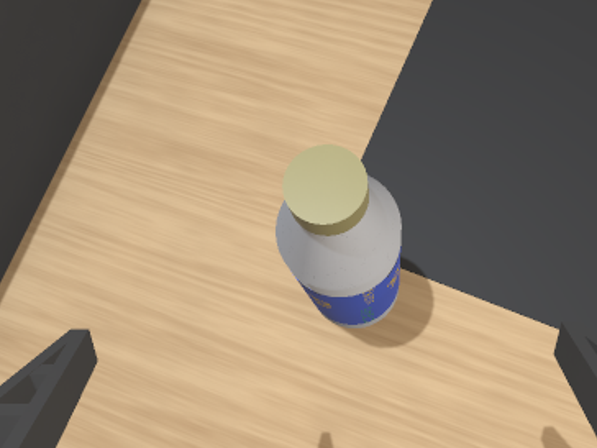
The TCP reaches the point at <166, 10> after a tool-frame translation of 115 mm left, 29 mm up and 354 mm forward.
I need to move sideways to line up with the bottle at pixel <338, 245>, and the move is 6 mm right.
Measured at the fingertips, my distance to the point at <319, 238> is 85 mm.
